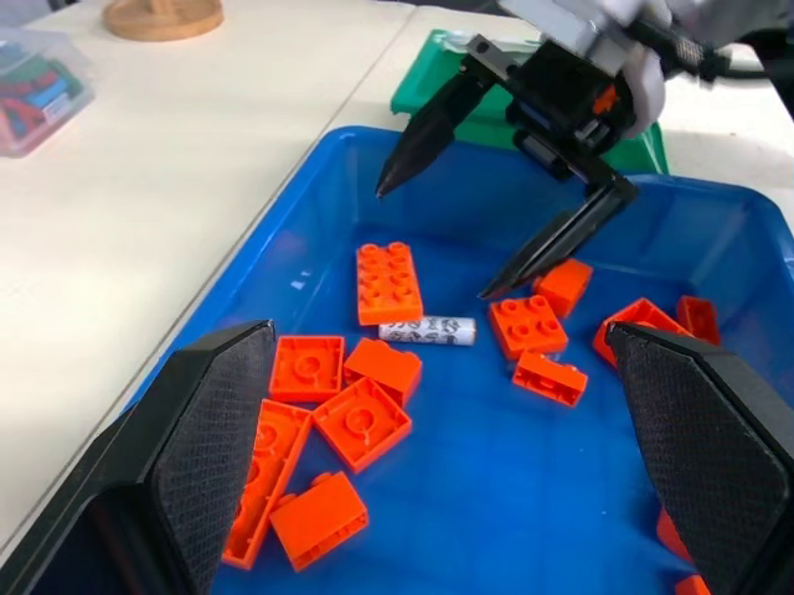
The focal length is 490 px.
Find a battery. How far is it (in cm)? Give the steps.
Pixel: (434, 329)
Opposite edges: (378, 326), (475, 332)
Span in pixels = sqrt((475 - 378)**2 + (332 - 326)**2) = 97 px
True span ~ 4.7 cm
Distance from the camera = focal length * true span / span in pixels = 490 * 4.7 / 97 = 23.7 cm
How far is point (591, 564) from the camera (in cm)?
17.9
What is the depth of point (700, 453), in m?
0.071
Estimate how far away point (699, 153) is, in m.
0.405
